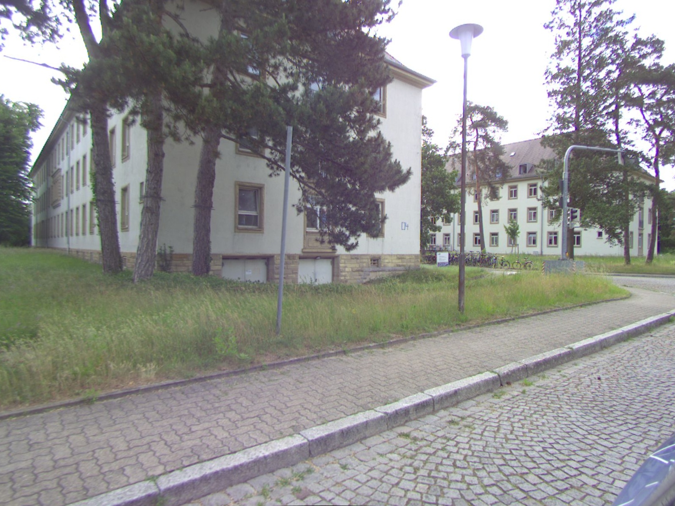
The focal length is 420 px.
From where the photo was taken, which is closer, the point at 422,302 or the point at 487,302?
the point at 422,302

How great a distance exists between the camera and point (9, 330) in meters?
5.21

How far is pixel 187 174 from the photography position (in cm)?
1745

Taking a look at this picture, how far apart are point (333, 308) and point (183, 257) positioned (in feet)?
39.9

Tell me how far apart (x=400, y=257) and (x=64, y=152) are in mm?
31144

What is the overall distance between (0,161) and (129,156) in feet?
113

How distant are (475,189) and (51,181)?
193 feet

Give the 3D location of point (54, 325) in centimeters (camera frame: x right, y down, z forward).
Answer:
(-342, 84, 497)

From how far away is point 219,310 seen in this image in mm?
5728

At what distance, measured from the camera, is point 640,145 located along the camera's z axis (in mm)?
33117

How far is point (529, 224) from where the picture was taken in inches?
2457

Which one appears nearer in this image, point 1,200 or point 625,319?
point 625,319

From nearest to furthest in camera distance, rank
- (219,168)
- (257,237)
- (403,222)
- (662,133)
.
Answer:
(219,168)
(257,237)
(403,222)
(662,133)

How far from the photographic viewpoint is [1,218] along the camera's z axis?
123 feet

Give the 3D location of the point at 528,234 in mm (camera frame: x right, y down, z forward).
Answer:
(28136, -2671, 62529)

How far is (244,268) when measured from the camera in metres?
19.7

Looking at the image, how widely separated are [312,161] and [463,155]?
21.5 feet

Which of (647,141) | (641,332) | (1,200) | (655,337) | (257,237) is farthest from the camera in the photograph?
(1,200)

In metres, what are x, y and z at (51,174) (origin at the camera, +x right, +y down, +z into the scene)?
(-30.22, -7.94, 43.30)

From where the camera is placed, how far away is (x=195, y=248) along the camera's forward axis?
553 inches

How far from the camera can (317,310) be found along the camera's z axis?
6.91 metres

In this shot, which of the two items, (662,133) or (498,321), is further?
(662,133)

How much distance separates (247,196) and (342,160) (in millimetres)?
10694
